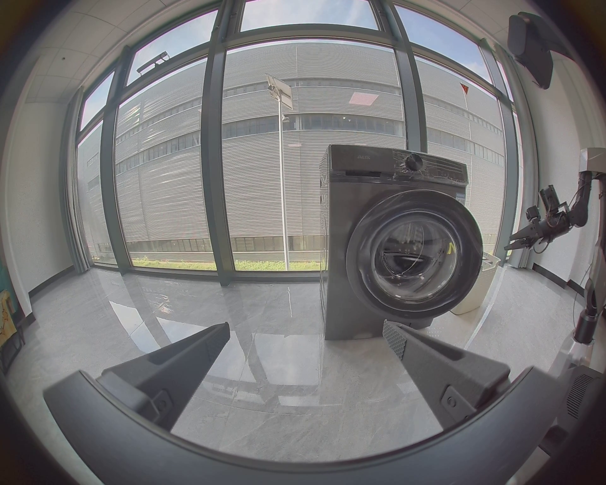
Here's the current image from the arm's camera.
1. How far back from the lens is the surface at (332, 249)? No need to be exact.
Around 22 inches
2. How far back from the lens is the surface at (227, 231)? No need to be exact.
Around 48 inches
3. How far back from the lens is the surface at (251, 100)? No need to be exact.
Around 37 inches
4. How far back from the lens is the surface at (217, 153)? No need to be exact.
Around 40 inches
5. How far back from the lens is the surface at (314, 230)? No need to be exact.
Around 48 inches
6. How far back from the lens is the surface at (310, 162)? No need to be exact.
Around 42 inches
7. How far away from the viewer does the surface at (361, 203) sit? No need to be exact.
Around 20 inches
